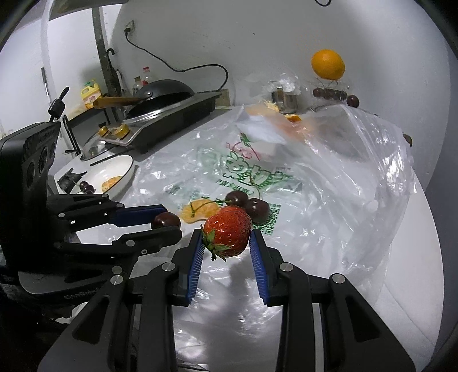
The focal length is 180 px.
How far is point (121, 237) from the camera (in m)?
0.11
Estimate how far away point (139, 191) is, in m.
0.29
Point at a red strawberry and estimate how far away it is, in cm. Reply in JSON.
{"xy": [226, 230], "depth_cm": 10.6}
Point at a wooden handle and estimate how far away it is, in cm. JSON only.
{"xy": [104, 102], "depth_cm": 33.6}
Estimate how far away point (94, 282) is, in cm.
6.9
